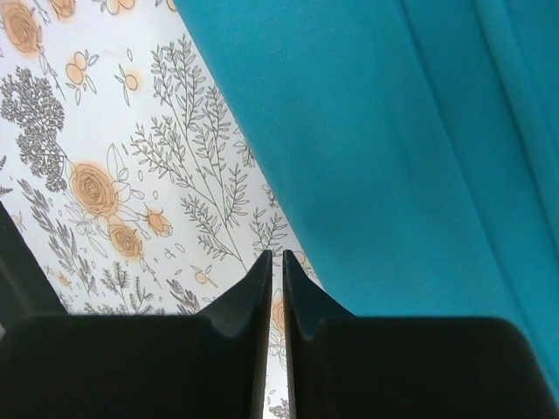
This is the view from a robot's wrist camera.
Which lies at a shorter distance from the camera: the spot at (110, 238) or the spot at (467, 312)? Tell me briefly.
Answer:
The spot at (467, 312) is the nearer one.
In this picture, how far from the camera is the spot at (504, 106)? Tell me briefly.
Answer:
Maybe 13.6 centimeters.
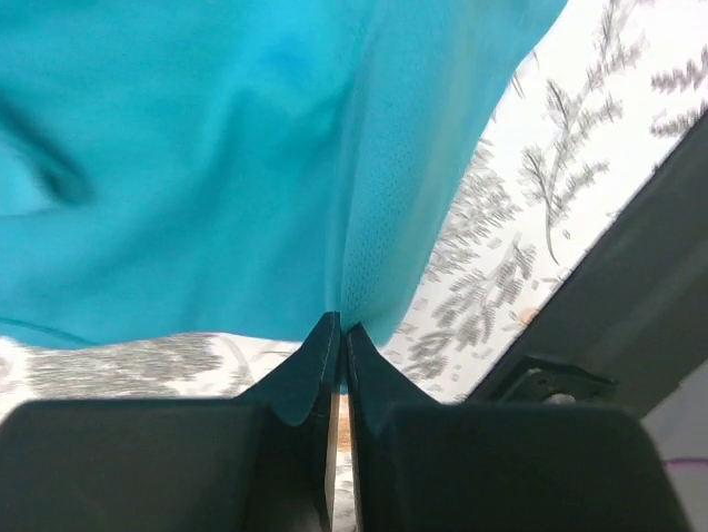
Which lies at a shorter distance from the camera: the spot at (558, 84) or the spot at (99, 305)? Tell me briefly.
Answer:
The spot at (558, 84) is the nearer one.
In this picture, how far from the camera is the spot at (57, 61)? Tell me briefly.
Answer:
Maybe 14.4 centimeters.
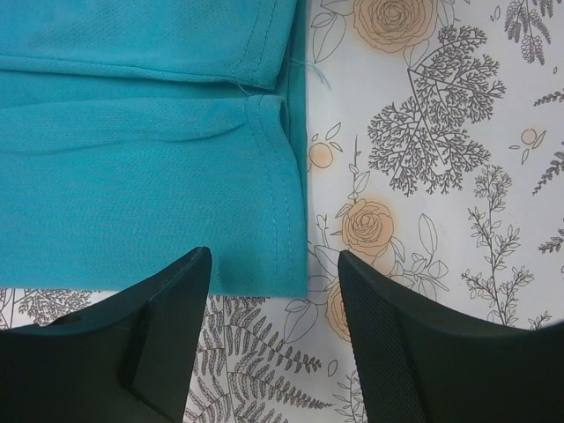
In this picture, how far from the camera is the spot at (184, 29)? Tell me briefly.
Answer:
Maybe 16.6 centimeters.
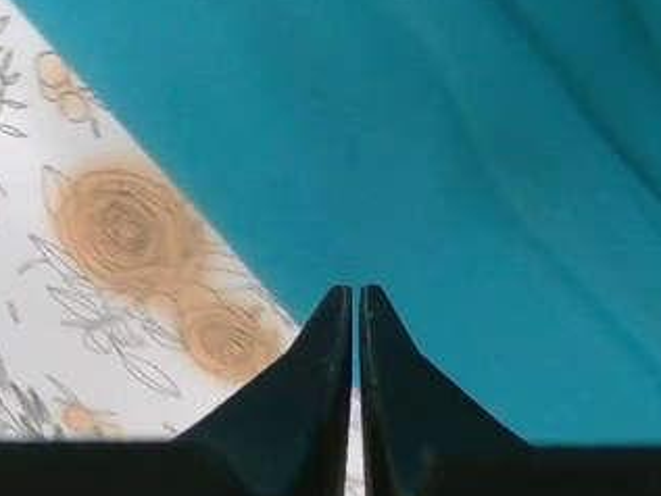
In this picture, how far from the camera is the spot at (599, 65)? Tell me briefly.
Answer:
Maybe 16.6 centimeters.
